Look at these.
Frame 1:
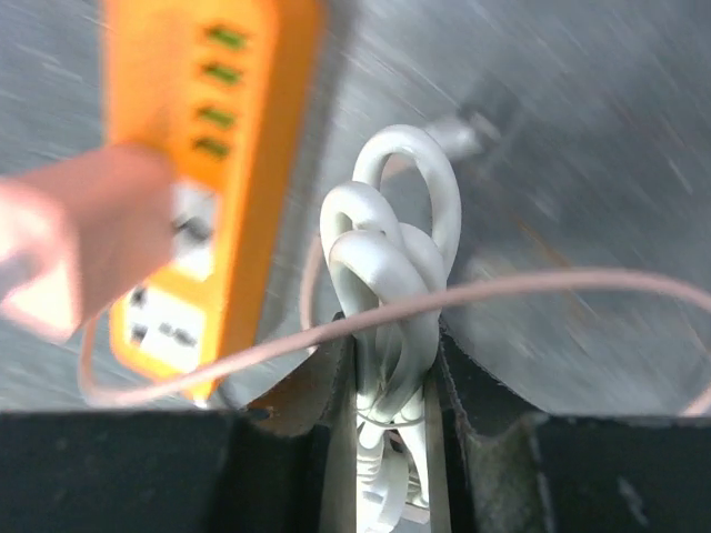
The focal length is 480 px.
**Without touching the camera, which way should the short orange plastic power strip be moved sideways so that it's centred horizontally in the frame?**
right

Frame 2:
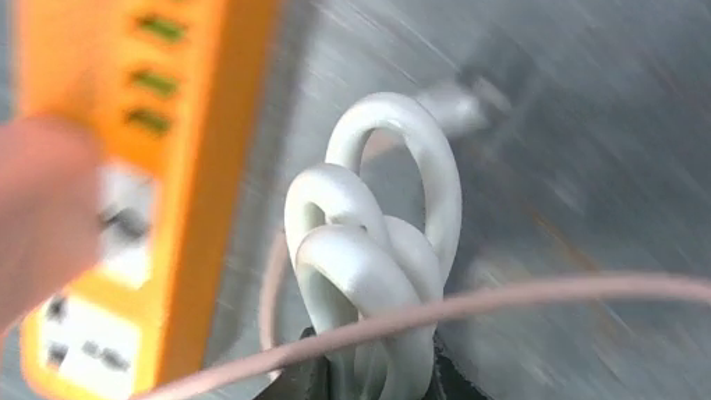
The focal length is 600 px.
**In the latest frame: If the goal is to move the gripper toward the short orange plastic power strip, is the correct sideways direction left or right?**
left

